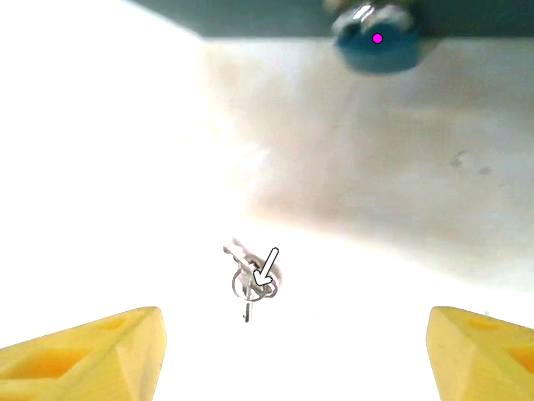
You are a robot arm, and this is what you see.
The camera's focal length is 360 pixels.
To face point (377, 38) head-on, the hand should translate 2.3 cm right and 6.6 cm up.
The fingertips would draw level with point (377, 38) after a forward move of 4.1 cm.
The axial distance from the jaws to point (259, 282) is 5.3 cm.
